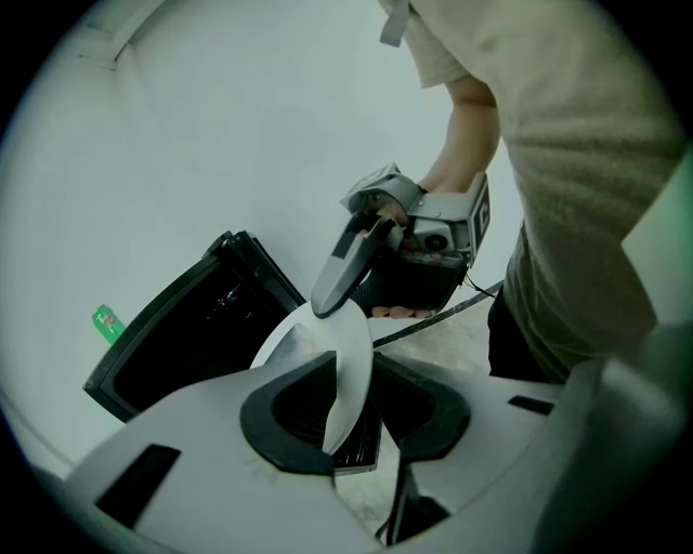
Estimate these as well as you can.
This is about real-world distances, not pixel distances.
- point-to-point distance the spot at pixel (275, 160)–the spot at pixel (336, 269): 61.8 cm
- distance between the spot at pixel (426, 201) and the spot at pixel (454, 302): 101.0 cm
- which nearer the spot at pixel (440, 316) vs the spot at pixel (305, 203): the spot at pixel (305, 203)
